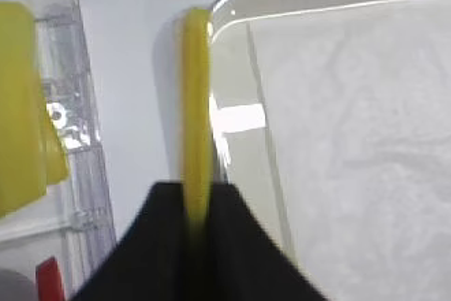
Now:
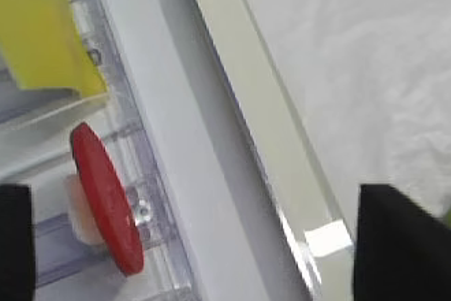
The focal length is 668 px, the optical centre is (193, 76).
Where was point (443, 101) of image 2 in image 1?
[447, 268]
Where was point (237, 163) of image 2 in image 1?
hidden
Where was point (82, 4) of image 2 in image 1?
[49, 29]
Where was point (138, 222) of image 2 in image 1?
out of view
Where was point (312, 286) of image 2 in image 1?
out of view
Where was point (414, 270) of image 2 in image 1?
on the gripper
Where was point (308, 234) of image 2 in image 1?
out of view
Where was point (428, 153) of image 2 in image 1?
out of view
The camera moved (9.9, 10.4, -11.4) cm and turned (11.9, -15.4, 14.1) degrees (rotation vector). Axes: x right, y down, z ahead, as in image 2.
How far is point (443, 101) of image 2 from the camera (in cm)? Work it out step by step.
Same point in image 1: (447, 268)
Lens distortion: small
With the camera's turn undone = (447, 268) rotated by (-11.9, 15.4, -14.1) degrees = (790, 365)
Disparity in x = 790 - 443 = 347 px
Pixels from centre = 790 - 193 = 597 px
Depth = (focal length * move right - pixels from centre * move ahead) / disparity = (668 * 9.9 - 597 * (-11.4)) / 347 = (6613.2 - (-6805.8)) / 347 = 13419 / 347 = 38.7 cm
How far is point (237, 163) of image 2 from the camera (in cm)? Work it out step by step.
Same point in image 1: hidden, so can't triangulate
Depth by eye ~ 39.8 cm
